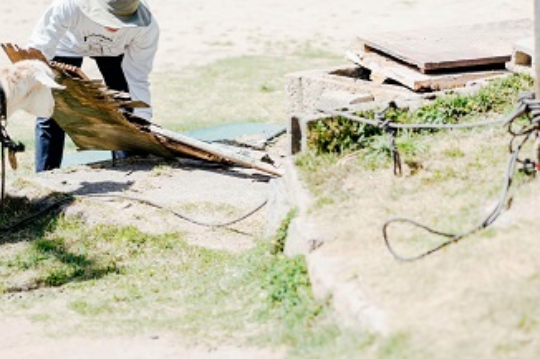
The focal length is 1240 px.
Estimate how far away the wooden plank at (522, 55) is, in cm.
920.3
